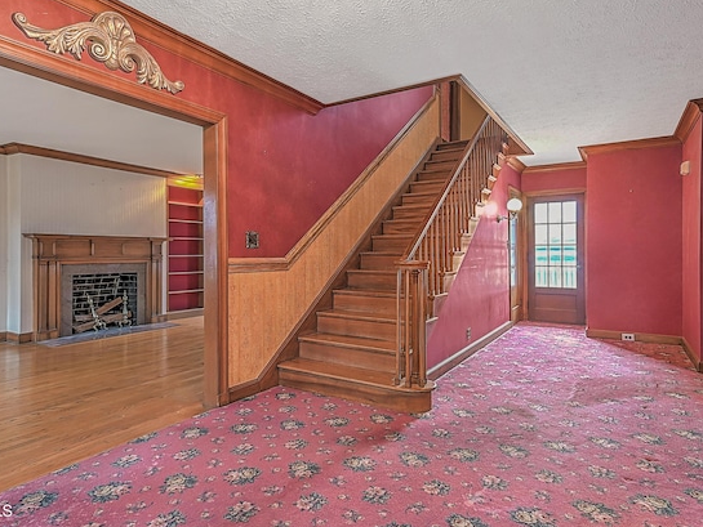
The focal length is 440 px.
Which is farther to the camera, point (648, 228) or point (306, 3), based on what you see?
point (648, 228)

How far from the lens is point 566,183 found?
693 cm

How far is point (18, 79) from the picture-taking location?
361 cm

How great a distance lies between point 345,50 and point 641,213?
14.9 ft

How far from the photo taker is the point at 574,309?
6.91 meters

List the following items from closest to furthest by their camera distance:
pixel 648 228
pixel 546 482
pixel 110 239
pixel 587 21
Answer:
pixel 546 482 < pixel 587 21 < pixel 648 228 < pixel 110 239

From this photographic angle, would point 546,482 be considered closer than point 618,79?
Yes

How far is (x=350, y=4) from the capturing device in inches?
96.7

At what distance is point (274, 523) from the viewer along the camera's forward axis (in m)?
1.87

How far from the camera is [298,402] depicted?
132 inches

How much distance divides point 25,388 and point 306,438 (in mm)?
2757

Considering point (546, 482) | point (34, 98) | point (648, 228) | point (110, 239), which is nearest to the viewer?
point (546, 482)

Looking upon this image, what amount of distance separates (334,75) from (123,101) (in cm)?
154

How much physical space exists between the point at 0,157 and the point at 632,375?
7833 millimetres

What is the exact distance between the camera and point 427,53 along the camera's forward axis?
3060 millimetres

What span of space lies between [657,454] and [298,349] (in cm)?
272

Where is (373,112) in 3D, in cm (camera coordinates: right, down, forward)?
(26, -179, 519)

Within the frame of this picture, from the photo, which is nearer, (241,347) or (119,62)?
(119,62)

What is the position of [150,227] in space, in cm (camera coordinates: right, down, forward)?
(-340, -61, 747)

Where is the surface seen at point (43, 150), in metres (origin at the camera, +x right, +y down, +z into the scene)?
(-4.09, -1.51, 5.88)

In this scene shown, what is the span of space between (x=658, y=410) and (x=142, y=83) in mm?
4157

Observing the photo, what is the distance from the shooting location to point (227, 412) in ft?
10.3

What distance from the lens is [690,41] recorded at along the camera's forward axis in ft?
9.42
